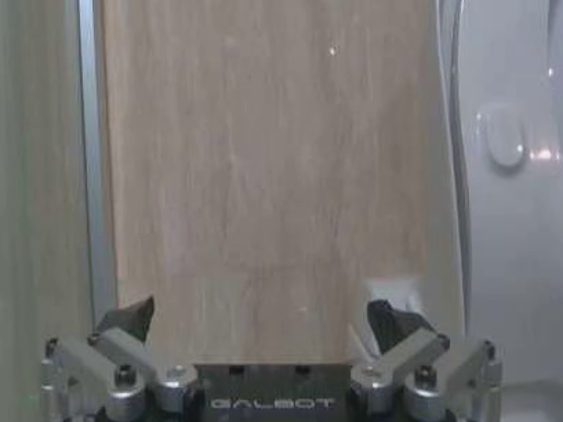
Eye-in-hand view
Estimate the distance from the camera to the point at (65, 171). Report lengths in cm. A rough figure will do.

~60 cm.

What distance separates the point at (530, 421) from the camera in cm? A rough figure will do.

~39 cm.

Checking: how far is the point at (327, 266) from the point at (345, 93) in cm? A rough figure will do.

~21 cm.

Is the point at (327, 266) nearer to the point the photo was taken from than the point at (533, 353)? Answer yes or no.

No.

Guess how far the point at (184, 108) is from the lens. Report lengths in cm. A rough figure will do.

~68 cm.

